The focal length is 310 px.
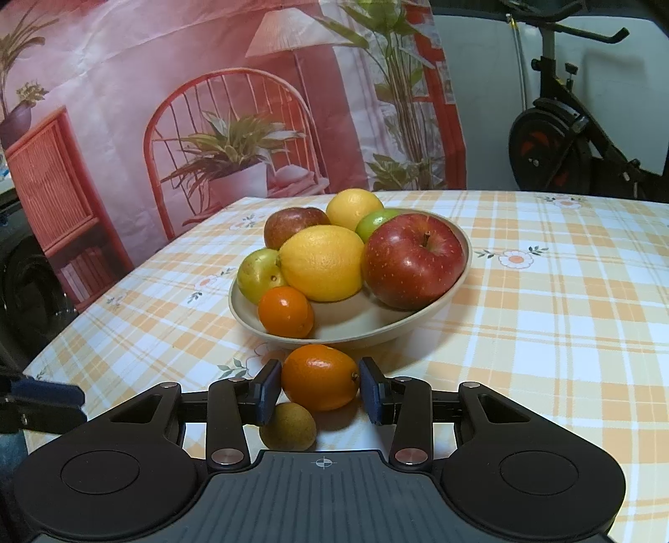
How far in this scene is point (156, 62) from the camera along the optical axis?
1.564ft

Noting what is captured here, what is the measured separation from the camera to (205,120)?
0.589m

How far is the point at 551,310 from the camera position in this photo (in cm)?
16.7

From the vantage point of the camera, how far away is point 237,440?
0.063 metres

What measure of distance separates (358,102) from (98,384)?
0.816 metres

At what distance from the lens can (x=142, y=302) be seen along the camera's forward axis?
0.357 m

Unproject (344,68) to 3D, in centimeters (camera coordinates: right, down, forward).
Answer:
(6.3, -57.3, 64.8)

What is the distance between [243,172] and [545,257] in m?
0.642

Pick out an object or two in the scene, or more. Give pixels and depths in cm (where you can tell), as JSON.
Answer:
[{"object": "small brownish fruit", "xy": [287, 426], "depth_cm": 12.8}, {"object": "red apple", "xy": [412, 261], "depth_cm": 17.2}, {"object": "bowl", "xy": [373, 324]}, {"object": "tangerine", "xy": [319, 376], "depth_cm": 13.3}, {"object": "checked tablecloth", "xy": [565, 318], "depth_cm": 15.7}]

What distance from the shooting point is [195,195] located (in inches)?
25.98

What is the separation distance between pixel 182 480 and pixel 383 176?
0.884 metres

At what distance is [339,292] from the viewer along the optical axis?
0.704ft

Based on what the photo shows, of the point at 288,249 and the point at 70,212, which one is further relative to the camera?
the point at 70,212

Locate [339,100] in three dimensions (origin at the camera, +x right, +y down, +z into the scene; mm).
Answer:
(49, -488, 687)

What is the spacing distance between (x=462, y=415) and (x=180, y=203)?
72.1 cm

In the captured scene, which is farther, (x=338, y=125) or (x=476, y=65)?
(x=476, y=65)

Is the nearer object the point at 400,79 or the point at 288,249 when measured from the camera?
the point at 288,249

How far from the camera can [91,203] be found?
55.1cm
